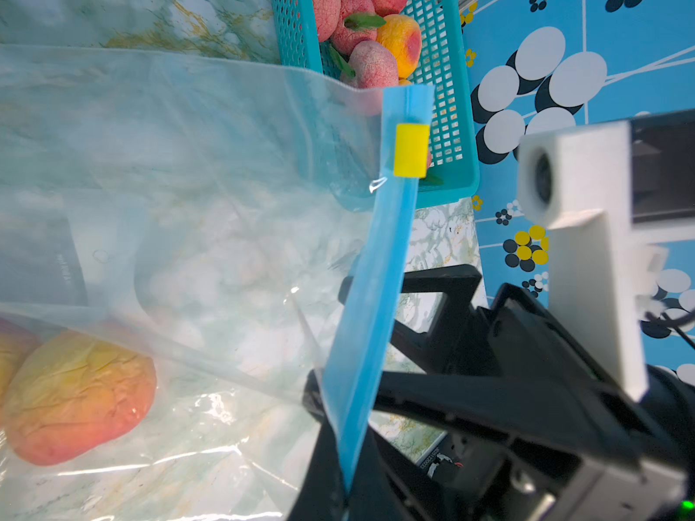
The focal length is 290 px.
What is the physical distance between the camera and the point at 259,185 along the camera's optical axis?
0.32 meters

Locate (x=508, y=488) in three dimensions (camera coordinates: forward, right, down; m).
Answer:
(0.090, 0.047, 0.062)

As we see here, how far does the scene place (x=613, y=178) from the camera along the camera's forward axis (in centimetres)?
8.7

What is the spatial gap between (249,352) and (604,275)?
0.29m

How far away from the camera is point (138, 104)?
244mm

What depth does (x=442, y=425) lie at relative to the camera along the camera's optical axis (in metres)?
0.09

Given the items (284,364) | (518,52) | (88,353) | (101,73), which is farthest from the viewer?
(518,52)

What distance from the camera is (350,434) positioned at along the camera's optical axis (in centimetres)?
7.5

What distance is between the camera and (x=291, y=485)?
13.17 inches

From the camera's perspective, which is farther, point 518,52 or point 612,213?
point 518,52

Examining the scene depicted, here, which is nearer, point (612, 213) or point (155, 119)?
point (612, 213)

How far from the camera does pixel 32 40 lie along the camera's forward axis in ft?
0.67

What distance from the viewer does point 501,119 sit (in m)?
0.58

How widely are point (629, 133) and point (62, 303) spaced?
0.33m

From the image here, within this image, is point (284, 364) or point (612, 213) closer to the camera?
point (612, 213)

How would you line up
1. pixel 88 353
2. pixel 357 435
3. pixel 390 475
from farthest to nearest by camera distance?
pixel 88 353 → pixel 390 475 → pixel 357 435

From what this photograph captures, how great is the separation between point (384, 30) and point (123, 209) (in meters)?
0.36

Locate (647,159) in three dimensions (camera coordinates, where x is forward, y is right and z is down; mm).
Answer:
(84, 85, -27)

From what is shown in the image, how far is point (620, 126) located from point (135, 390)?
0.898ft

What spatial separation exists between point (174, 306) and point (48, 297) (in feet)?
0.27

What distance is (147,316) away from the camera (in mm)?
249

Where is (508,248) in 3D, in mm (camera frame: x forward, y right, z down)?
(641, 344, -27)

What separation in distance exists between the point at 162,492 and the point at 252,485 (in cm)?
8.4
